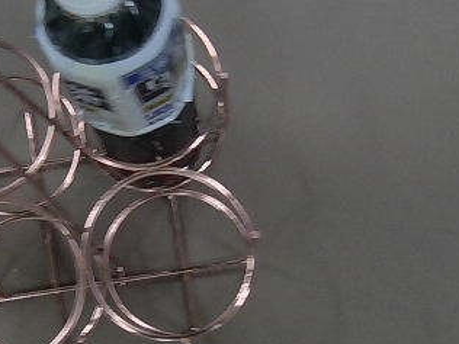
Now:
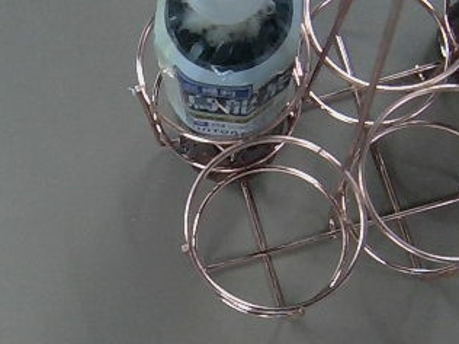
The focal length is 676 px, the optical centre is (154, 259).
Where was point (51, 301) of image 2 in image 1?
out of view
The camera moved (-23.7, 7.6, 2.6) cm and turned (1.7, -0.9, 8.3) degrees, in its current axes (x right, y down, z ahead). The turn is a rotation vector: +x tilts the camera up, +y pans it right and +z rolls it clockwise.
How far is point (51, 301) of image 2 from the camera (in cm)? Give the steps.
Same point in image 1: out of view, so can't triangulate
Estimated depth ≈ 45.8 cm
